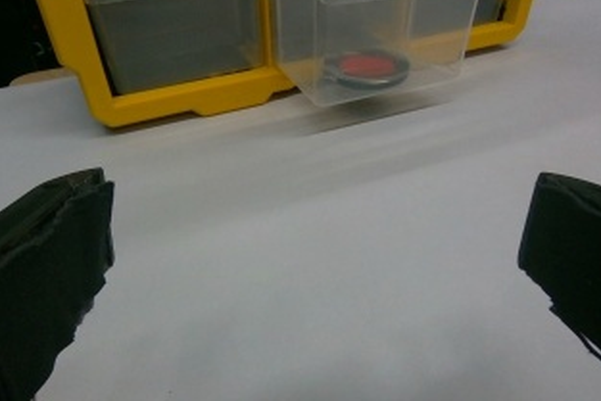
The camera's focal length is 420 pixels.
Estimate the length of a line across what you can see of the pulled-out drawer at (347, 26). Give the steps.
Physical size ≈ 12.9 cm
Edge pixels: (278, 33), (472, 15)
Size in the image = √((472 - 278)² + (33 - 15)²) = 195 px
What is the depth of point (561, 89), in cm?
32.7
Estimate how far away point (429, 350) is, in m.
0.16
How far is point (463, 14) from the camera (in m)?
0.27
